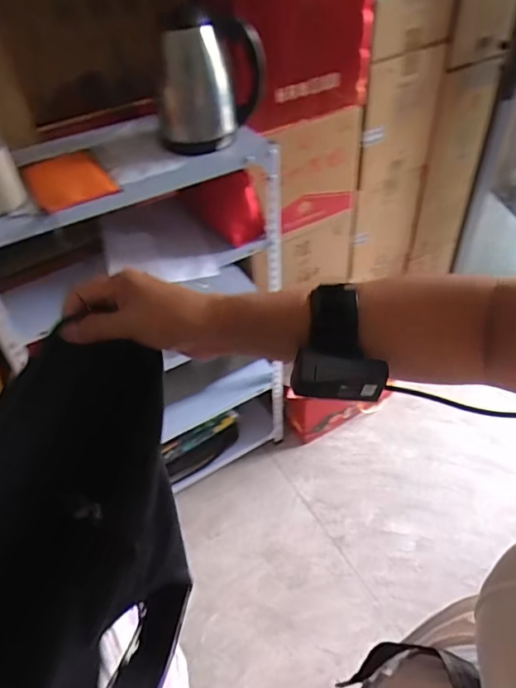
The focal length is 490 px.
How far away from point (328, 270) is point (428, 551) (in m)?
0.859

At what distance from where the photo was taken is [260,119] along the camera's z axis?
107.1 cm

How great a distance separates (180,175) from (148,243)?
0.606 ft

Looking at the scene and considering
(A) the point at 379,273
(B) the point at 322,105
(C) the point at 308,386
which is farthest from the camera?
(A) the point at 379,273

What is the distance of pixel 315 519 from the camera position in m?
1.413

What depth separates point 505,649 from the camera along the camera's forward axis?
228 millimetres

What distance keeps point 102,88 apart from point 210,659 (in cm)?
137.1

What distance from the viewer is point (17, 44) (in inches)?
40.48

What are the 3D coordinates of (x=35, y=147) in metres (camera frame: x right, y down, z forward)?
(-0.438, -0.388, 0.965)

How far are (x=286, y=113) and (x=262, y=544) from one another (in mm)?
1138

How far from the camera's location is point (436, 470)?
148.1 cm

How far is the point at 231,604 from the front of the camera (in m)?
1.288

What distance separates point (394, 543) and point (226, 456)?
54.2 centimetres

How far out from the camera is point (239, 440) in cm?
150.9

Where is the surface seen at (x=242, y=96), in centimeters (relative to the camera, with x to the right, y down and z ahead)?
(-3.0, -49.5, 97.3)

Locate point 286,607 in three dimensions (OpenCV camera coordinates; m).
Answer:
(0.073, 0.673, 1.246)

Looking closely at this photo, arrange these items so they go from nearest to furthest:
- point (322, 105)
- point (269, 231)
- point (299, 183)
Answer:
point (269, 231)
point (322, 105)
point (299, 183)

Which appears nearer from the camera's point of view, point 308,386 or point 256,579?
point 308,386

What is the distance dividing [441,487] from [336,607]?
474mm

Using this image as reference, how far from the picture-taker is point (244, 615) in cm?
127.5

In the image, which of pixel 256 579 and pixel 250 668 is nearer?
pixel 250 668

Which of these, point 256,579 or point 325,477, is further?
point 325,477

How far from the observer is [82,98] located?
1.124 meters
